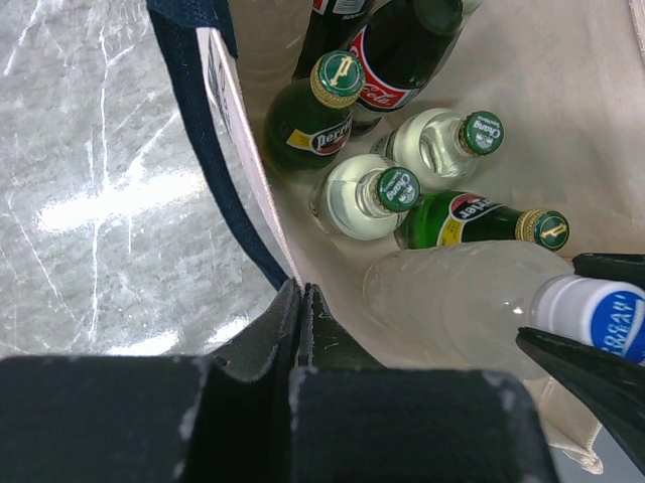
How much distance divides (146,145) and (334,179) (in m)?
0.194

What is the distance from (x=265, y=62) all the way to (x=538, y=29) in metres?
0.168

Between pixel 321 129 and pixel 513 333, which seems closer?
pixel 513 333

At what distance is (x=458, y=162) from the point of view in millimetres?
267

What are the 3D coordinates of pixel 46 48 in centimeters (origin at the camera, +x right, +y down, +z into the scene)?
(-24.2, -17.3, 34.5)

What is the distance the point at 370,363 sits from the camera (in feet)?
0.253

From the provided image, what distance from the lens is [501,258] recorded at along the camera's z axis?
16.5 centimetres

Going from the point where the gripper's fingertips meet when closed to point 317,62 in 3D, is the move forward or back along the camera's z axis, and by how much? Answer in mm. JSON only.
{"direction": "forward", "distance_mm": 57}

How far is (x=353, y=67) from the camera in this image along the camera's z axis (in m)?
0.206

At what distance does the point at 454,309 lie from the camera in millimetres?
173

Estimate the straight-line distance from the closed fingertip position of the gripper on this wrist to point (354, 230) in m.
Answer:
0.137

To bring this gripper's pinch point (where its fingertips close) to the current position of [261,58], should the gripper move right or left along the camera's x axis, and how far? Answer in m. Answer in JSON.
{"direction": "left", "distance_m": 0.032}

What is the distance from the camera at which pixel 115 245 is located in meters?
0.362

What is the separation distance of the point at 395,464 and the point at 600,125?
0.257m

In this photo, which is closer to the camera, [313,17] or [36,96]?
[313,17]

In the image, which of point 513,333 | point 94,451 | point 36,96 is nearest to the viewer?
point 94,451

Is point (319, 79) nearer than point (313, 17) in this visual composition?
Yes

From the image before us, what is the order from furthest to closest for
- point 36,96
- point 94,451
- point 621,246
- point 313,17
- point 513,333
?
point 36,96 → point 313,17 → point 621,246 → point 513,333 → point 94,451

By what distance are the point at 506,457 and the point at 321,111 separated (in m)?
0.229

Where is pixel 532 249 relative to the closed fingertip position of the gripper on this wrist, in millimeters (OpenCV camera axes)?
(94, -16, 14)

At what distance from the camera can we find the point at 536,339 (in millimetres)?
131

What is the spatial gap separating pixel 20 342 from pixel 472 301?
0.388 m

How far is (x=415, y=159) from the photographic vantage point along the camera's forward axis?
0.950 feet

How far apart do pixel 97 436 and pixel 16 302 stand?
1.348 ft

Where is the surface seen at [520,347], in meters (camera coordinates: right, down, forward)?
(0.071, 0.037, 0.140)

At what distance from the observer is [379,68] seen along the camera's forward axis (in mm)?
247

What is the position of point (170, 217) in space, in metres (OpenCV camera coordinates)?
(-0.142, -0.025, 0.371)
